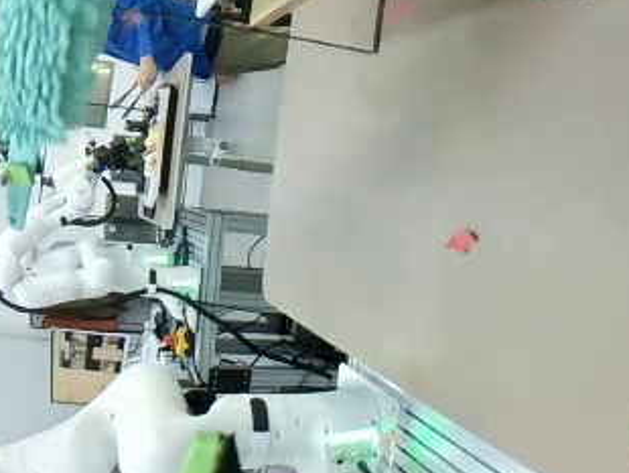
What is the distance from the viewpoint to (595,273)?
0.475 m

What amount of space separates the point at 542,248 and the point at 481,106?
16.4 centimetres

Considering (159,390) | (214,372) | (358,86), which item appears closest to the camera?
(358,86)

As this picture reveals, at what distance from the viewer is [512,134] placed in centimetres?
58.7

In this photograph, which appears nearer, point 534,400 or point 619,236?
point 619,236

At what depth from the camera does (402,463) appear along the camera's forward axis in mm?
1022

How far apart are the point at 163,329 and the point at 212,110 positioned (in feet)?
3.206

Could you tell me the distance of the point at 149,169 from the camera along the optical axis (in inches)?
102.67

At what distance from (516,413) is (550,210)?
163 mm

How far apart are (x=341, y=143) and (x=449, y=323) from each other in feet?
1.247

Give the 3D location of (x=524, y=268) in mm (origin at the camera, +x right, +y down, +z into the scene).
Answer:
(165, 26, 556)

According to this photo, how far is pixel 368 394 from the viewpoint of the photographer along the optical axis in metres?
1.124

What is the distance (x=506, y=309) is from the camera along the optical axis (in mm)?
576

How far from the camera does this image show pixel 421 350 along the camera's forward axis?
71.2 centimetres

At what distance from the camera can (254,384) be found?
2546 mm

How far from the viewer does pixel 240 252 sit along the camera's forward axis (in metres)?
3.039

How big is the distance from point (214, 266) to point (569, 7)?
206.2cm

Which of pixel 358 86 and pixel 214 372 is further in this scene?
pixel 214 372

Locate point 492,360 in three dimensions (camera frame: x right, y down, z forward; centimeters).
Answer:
(14.7, 10.4, 59.1)

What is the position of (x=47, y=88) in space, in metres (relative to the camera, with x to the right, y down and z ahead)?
(-0.219, -0.119, 0.560)

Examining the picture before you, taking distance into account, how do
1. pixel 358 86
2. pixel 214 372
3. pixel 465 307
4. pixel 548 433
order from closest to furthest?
pixel 548 433
pixel 465 307
pixel 358 86
pixel 214 372

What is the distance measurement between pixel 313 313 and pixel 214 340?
4.886ft

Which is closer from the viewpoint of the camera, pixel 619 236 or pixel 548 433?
pixel 619 236
